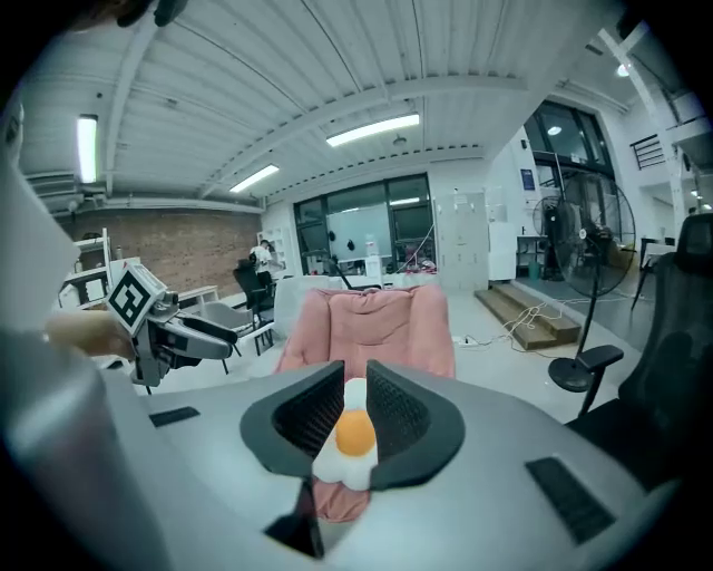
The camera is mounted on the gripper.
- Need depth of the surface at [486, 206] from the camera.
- ~239.0 cm
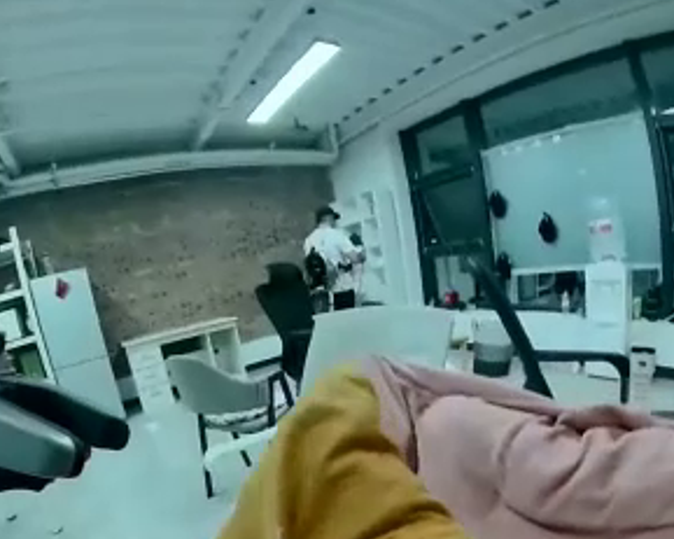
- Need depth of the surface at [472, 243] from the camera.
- ~392.4 cm
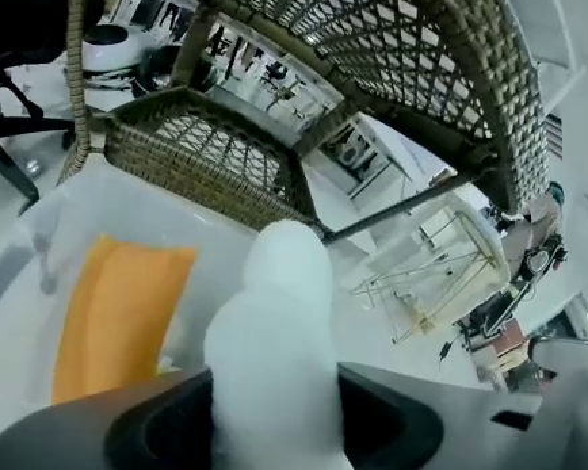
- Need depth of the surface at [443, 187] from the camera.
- ~23.8 cm
